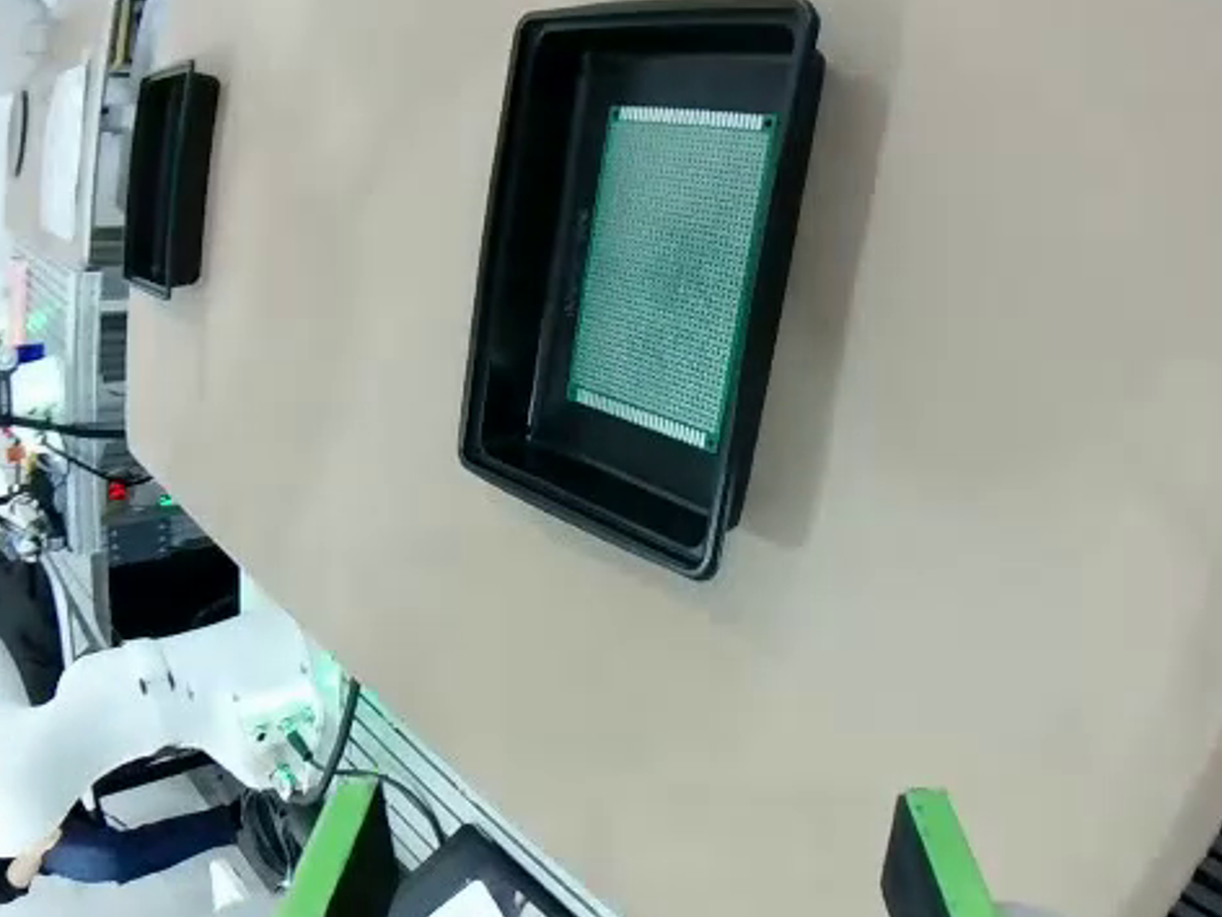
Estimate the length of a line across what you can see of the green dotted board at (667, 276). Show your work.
Real span ≈ 12.0 cm
Edges: (641, 425), (696, 111)
Span in the image = √((696 − 641)² + (425 − 111)²) = 319 px
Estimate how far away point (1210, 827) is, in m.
0.220
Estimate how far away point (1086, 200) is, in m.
0.223
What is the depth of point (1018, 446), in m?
0.251
